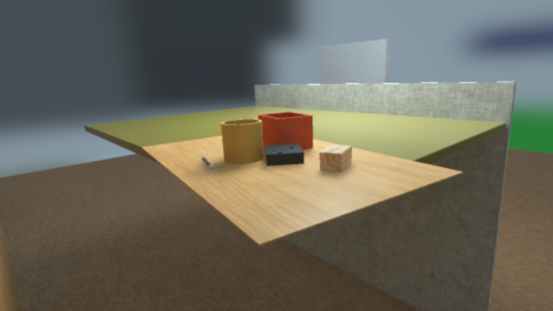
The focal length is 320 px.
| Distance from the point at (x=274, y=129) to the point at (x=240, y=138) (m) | 0.117 meters |
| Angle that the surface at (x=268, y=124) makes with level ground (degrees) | 90° |
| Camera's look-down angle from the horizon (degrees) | 14° |
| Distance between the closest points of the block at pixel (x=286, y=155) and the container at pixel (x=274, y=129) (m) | 0.013 meters |
